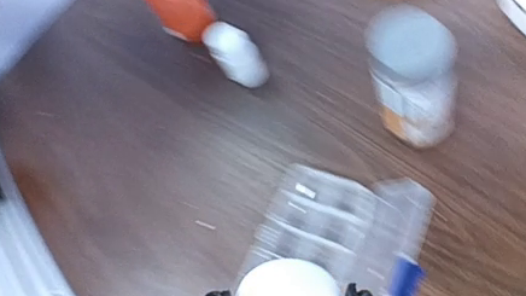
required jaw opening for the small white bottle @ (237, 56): 4.1 centimeters
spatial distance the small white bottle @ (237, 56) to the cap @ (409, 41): 17.7 centimeters
